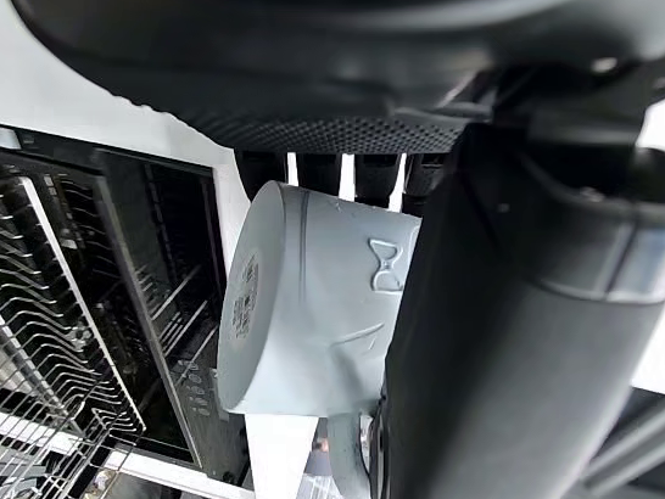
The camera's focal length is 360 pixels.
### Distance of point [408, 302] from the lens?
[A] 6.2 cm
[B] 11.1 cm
A

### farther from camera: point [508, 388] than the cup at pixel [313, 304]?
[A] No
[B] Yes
A

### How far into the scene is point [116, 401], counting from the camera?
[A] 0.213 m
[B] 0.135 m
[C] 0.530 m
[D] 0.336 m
C

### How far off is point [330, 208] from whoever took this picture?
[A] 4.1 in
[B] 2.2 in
A

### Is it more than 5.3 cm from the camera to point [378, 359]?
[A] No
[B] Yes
B

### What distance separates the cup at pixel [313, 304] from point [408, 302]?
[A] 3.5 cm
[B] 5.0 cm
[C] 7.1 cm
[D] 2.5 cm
A

